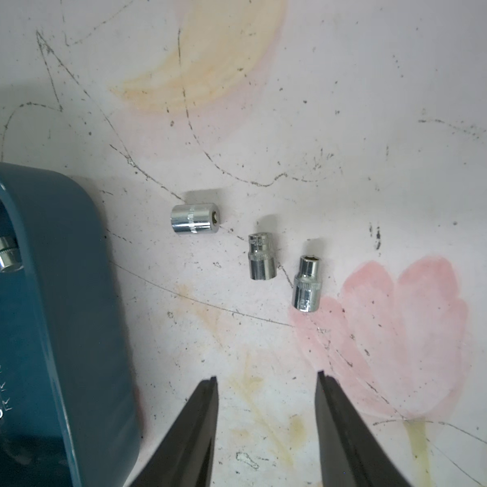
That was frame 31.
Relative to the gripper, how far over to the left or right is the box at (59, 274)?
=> Left by 10.9 centimetres
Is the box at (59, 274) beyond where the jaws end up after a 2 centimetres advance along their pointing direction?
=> Yes
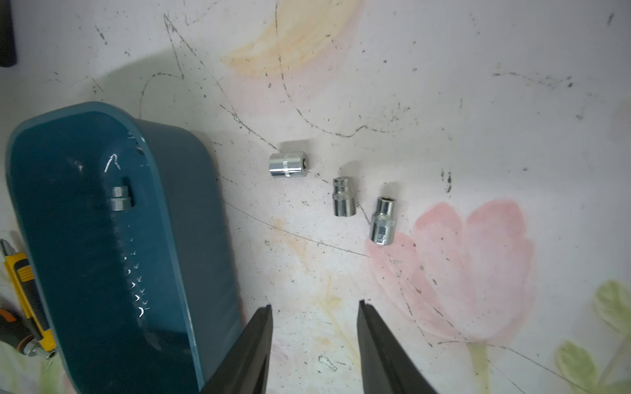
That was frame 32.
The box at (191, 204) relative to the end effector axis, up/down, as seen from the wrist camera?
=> Up by 1.2 centimetres
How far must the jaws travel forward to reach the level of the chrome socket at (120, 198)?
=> 13.9 centimetres
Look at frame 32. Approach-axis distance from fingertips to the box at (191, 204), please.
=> 7.2 centimetres
